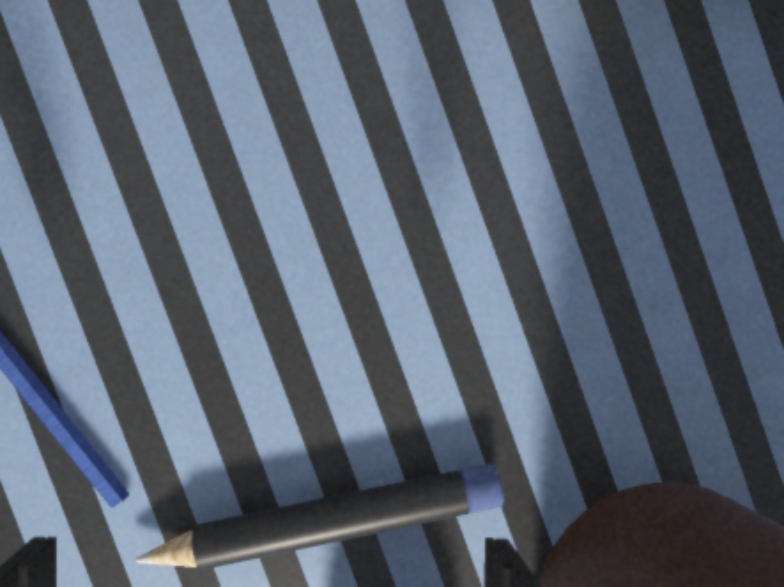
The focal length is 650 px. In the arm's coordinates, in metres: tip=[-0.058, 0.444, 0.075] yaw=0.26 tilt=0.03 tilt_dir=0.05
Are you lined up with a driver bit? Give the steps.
Driver bit: at (41, 402)
Spot straight below the gripper: (281, 489)
Offset right in the picture ≈ -0.076 m
Offset up in the picture ≈ 0.030 m
Picture right, in the arm's axes = (cos(yaw), sin(yaw)) = (cos(0.26), sin(0.26)) = (0.966, 0.257)
Picture up, in the arm's axes = (-sin(yaw), cos(yaw)) = (-0.257, 0.966)
Move = offset right · picture right + offset up · picture up = -0.076 · (0.966, 0.257) + 0.030 · (-0.257, 0.966) = (-0.081, 0.009) m
New position = tip + move = (-0.058, 0.444) + (-0.081, 0.009) = (-0.139, 0.453) m
Length of the move = √((-0.081)² + 0.009²) = 0.081 m
Lined up (within 0.02 m)? 0.081 ≥ 0.02, so no
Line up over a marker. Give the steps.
Marker: at (333, 518)
Spot straight below the gripper: (281, 489)
Offset right in the picture ≈ 0.016 m
Offset up in the picture ≈ -0.004 m
Picture right, in the arm's axes = (cos(yaw), sin(yaw)) = (cos(0.26), sin(0.26)) = (0.966, 0.257)
Picture up, in the arm's axes = (-sin(yaw), cos(yaw)) = (-0.257, 0.966)
Move = offset right · picture right + offset up · picture up = 0.016 · (0.966, 0.257) + (-0.004) · (-0.257, 0.966) = (0.016, 0.000) m
New position = tip + move = (-0.058, 0.444) + (0.016, 0.000) = (-0.042, 0.444) m
Length of the move = √(0.016² + 0.000²) = 0.016 m
Lined up before moving (within 0.02 m)? 0.016 < 0.02, so yes
